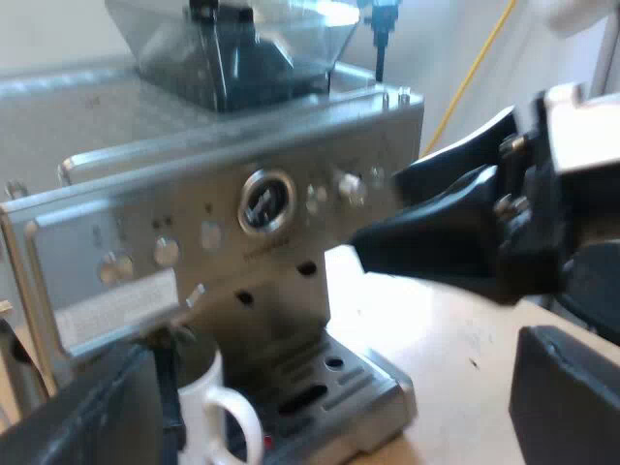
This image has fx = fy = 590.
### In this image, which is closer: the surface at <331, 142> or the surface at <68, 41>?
the surface at <331, 142>

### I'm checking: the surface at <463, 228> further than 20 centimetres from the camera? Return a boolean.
true

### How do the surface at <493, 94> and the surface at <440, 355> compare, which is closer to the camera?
the surface at <440, 355>

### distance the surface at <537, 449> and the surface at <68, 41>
109.8 centimetres

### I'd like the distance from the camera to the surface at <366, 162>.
42.7 centimetres

